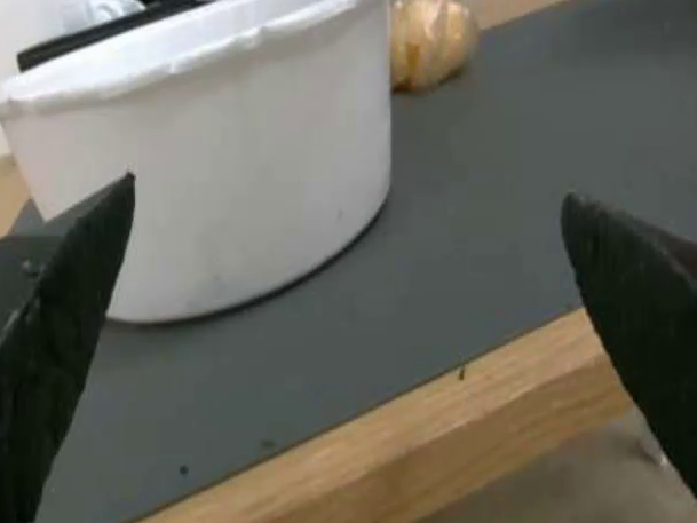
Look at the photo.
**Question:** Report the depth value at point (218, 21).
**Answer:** 38.7 cm

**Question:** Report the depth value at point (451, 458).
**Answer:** 19.5 cm

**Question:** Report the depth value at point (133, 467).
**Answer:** 19.7 cm

